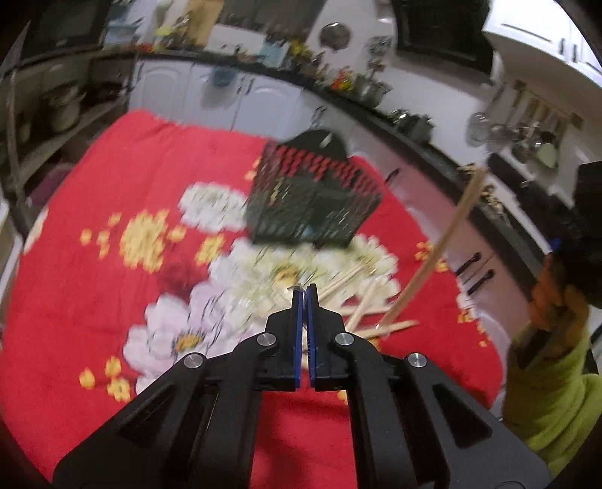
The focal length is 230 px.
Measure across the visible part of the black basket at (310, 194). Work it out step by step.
True size ≈ 16.9 cm
Edges: (311, 242), (317, 129)
Size in the image = √((317 − 311)² + (242 − 129)²) = 113 px
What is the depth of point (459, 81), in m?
0.880
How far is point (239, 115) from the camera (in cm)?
149.2
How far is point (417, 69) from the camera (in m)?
1.154
